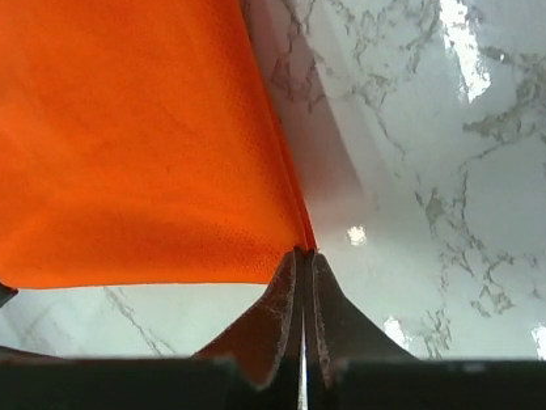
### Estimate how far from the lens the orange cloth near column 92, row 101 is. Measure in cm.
20 cm

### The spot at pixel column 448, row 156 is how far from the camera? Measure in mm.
131 mm

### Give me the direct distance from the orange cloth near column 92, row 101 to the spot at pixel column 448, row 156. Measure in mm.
134 mm

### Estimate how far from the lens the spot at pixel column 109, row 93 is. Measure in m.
0.19 m

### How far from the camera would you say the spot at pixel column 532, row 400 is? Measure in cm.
3 cm

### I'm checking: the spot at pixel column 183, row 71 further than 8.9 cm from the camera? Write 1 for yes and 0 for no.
1

